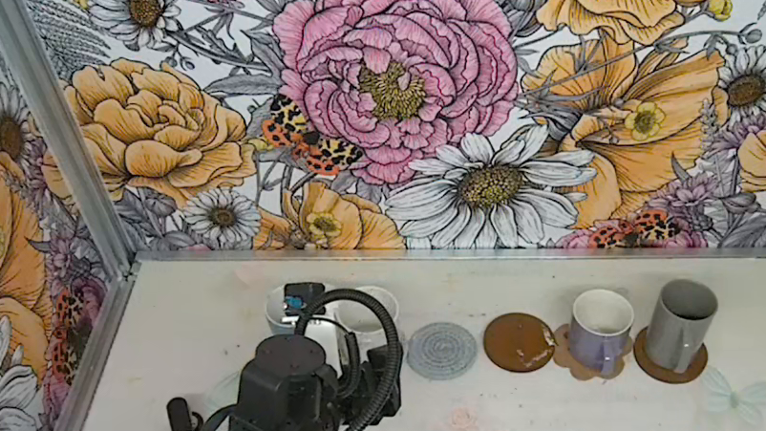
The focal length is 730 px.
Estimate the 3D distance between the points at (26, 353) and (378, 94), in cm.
61.2
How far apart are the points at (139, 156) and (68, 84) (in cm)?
14.1
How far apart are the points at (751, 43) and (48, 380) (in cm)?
111.0
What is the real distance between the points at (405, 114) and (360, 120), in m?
0.068
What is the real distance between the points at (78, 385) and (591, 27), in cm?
92.9
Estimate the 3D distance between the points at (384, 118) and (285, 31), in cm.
18.6
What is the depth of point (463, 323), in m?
1.169
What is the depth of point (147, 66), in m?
1.022
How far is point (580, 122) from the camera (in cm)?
109.4
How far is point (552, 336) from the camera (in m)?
1.129
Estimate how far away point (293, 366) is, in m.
0.575
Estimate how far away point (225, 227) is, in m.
1.259
